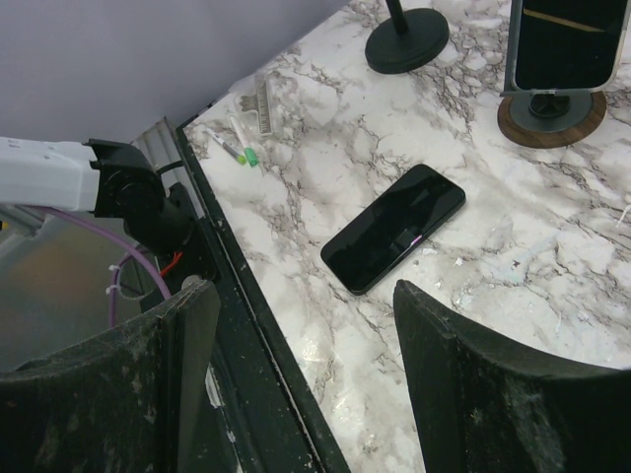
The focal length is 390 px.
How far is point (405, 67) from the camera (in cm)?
49.4
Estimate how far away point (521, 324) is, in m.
0.303
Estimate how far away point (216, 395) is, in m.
0.378
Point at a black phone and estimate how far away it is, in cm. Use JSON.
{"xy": [394, 229], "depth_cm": 38.2}
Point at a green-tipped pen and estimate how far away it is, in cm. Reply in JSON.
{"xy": [248, 153], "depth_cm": 53.3}
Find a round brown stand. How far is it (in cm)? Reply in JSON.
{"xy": [552, 116], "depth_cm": 36.9}
